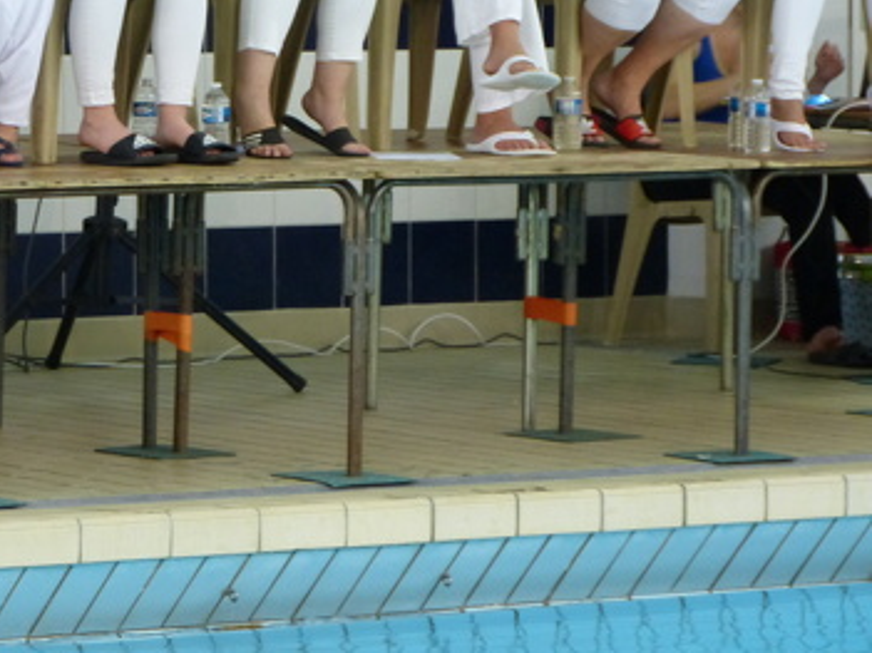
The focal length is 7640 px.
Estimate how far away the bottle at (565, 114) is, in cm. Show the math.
Opposite edges: (567, 77), (567, 150)
Physical size ≈ 19.4 cm
Size in pixels = 150 − 77 = 73 px
Distance = focal length × physical size ÷ size in pixels = 7640 × 19.4 ÷ 73 = 2030.4 cm
